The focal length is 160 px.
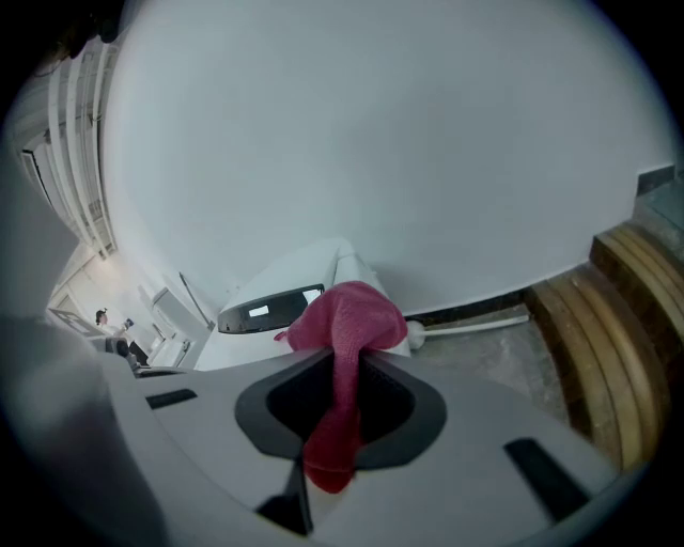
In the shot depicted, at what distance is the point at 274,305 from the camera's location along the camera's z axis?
20.6cm

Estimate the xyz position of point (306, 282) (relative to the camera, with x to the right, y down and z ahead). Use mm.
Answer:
(-49, 15, 203)

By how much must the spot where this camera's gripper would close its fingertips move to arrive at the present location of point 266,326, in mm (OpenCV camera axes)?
(-100, 23, 96)

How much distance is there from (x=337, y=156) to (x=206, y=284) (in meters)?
1.08

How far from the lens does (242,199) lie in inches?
17.97

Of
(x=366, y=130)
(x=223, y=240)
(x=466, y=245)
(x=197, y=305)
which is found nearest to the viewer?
(x=366, y=130)

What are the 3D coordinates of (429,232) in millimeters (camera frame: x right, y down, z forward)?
(220, -101, 385)

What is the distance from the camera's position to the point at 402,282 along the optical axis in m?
0.50

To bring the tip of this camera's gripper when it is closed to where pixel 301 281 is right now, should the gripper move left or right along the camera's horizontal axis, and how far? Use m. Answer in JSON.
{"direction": "left", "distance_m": 0.050}

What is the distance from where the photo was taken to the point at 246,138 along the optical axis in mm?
333

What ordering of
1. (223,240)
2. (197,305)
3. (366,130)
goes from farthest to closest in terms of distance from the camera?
(197,305) > (223,240) > (366,130)

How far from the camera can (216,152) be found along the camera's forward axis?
36.6 centimetres

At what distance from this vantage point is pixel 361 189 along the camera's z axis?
1.194ft

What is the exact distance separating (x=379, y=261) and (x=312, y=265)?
27.3cm

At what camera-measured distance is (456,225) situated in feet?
1.16

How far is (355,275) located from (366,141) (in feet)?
1.02

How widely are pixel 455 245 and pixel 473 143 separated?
25.4cm

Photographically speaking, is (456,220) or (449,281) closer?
(456,220)

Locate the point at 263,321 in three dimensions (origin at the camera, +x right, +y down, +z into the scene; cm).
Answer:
(-11.4, 7.1, 20.8)

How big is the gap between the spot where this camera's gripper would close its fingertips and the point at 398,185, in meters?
0.37

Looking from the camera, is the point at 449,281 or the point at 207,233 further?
the point at 207,233

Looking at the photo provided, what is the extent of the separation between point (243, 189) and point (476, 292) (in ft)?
2.72

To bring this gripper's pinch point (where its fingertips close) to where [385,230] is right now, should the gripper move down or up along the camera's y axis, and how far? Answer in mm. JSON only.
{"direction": "up", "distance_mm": 161}

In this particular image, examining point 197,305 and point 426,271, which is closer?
point 426,271

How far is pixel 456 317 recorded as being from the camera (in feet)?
1.72

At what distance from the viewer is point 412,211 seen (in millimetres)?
366

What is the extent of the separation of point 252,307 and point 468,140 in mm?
527
